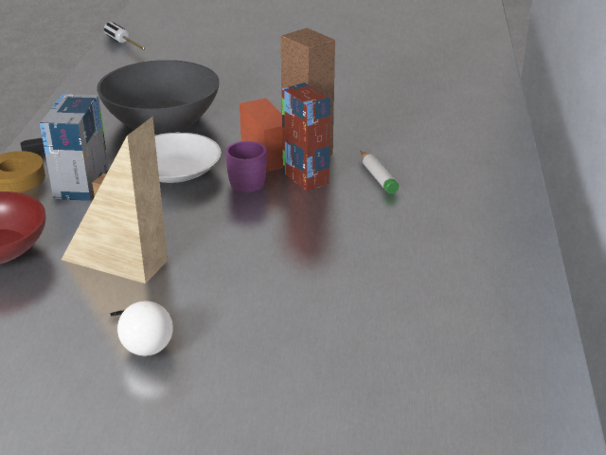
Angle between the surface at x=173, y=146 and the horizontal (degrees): 38
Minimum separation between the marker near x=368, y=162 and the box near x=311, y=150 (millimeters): 54
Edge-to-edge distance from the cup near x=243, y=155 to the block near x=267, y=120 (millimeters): 11
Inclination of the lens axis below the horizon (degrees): 33
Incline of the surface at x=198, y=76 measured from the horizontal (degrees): 66
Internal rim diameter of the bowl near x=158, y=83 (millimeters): 153
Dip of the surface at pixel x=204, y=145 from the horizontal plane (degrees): 48
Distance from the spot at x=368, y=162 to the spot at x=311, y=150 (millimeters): 91
